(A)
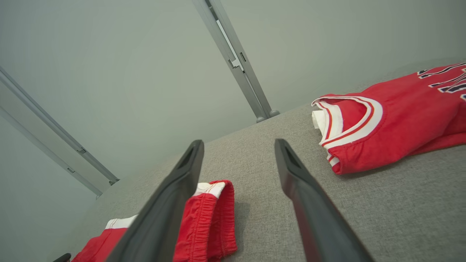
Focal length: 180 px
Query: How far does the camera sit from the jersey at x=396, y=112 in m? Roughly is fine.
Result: 0.21 metres
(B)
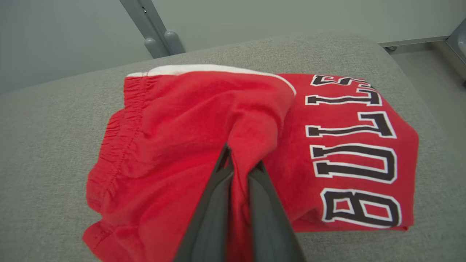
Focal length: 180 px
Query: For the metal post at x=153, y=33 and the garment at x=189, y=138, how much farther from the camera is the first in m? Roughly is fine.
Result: 0.35 metres
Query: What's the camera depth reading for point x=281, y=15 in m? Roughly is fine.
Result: 0.47 metres
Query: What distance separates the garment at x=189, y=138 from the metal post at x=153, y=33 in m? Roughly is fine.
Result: 0.48 metres
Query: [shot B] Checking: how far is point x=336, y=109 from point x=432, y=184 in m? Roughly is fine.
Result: 0.11 metres
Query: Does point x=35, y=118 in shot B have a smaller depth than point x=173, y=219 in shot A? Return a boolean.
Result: false
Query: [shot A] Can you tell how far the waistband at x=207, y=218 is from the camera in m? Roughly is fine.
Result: 0.18 metres
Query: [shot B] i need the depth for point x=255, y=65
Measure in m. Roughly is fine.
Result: 0.24 metres
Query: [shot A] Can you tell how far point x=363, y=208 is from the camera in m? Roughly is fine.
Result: 0.17 metres
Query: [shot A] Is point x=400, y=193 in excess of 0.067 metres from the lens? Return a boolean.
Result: true
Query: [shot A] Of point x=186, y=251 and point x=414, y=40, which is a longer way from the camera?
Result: point x=414, y=40
